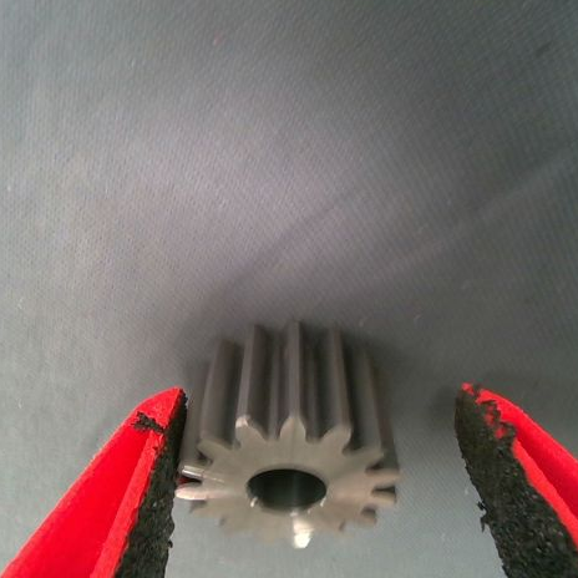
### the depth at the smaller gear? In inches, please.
3.1 in

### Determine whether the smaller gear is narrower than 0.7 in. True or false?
False

